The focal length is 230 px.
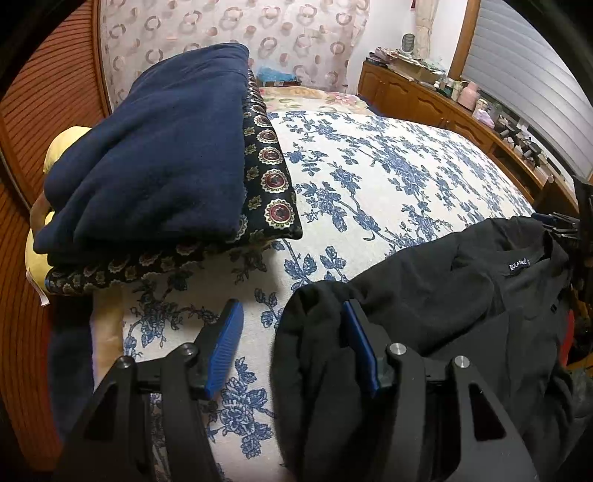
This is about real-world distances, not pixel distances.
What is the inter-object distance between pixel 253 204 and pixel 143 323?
9.7 centimetres

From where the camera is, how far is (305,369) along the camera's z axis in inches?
3.98

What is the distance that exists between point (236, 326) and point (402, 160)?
27.5cm

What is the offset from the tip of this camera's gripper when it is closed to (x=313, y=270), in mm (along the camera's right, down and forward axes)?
(13, -19, 16)

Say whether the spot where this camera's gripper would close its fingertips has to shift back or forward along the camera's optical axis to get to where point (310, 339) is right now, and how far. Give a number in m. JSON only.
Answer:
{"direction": "back", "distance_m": 0.023}

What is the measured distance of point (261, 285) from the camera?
0.136 meters

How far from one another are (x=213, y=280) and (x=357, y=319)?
8.8 cm

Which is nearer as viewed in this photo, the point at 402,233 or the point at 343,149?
the point at 402,233

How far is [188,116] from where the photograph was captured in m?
0.093

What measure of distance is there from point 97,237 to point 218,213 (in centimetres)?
6.7

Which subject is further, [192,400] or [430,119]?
[430,119]

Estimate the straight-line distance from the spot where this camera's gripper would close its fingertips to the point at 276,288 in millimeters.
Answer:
15

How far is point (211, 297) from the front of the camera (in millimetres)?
127

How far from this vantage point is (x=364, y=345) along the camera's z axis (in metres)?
0.079

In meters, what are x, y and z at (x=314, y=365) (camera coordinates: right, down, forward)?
(0.010, 0.057, 0.099)

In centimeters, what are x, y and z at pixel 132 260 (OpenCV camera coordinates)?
(-8.3, 0.7, 9.6)

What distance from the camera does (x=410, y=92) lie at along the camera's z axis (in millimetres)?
1317

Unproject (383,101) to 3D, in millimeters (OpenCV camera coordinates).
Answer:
(805, -1309, 1642)

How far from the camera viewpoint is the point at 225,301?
0.417 ft

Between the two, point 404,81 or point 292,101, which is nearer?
point 292,101

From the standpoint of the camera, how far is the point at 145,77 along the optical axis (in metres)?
0.175

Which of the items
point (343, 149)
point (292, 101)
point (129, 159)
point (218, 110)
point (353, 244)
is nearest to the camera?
point (129, 159)

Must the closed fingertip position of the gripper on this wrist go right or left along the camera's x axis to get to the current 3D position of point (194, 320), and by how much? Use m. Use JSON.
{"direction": "left", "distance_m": 0.057}

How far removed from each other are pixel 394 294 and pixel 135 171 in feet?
0.494

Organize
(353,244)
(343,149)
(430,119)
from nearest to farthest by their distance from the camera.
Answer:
(353,244), (343,149), (430,119)

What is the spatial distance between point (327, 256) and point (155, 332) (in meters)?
0.122

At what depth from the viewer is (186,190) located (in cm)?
8.0
